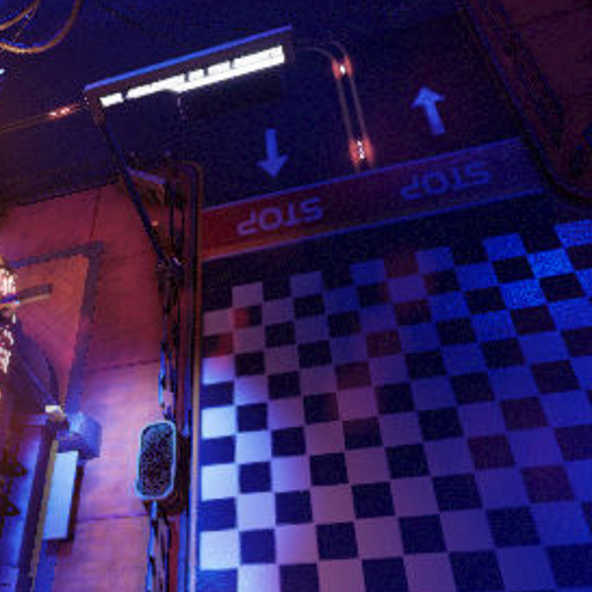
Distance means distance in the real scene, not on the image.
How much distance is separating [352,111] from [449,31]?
5494 mm

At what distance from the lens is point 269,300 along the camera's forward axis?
70.7 ft

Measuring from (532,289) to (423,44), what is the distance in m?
13.3

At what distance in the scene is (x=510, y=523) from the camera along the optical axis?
15.9m

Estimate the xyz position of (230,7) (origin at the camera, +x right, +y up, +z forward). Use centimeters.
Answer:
(-352, 1418, 3546)

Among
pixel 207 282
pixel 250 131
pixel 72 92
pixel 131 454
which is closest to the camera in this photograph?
pixel 131 454

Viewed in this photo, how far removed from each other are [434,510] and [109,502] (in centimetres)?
793

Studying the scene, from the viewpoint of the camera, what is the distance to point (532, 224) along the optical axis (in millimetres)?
21803

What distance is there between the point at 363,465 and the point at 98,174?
630 inches

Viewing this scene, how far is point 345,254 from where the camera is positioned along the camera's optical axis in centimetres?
2231

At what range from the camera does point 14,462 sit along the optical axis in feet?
57.5

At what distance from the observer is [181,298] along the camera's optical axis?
2202 cm

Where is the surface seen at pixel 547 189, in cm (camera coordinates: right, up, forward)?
(696, 299, 2264)

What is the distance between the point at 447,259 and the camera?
21.5 metres

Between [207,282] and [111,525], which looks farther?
[207,282]

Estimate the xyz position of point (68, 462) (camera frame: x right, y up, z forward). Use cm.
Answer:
(-608, -448, 1748)

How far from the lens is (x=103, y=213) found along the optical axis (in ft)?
85.0

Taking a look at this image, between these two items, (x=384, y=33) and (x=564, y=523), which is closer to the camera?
(x=564, y=523)

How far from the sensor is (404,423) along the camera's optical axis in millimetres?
17947

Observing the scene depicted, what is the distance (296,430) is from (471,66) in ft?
53.1

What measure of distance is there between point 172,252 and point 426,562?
1288 cm

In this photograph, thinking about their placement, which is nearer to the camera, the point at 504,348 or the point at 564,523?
the point at 564,523

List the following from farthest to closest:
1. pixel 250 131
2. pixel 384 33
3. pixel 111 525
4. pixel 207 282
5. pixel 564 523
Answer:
pixel 384 33 > pixel 250 131 > pixel 207 282 > pixel 111 525 > pixel 564 523
